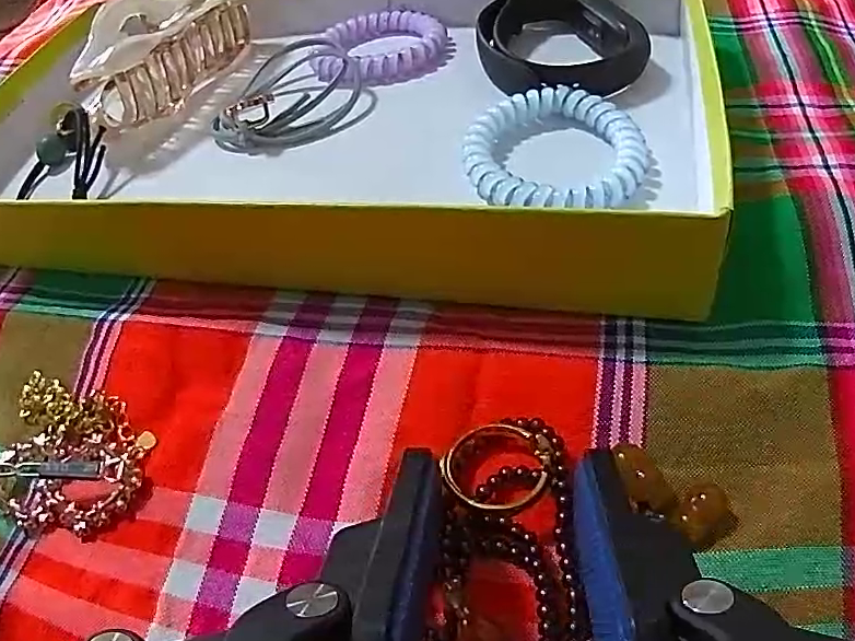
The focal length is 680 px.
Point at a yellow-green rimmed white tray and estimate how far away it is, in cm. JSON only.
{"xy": [375, 207], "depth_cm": 14.0}
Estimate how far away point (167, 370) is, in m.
0.155
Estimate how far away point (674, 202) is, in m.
0.179
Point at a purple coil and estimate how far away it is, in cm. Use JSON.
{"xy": [424, 34], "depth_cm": 24.7}
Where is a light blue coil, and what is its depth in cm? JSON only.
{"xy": [520, 113], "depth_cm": 20.0}
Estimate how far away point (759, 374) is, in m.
0.144
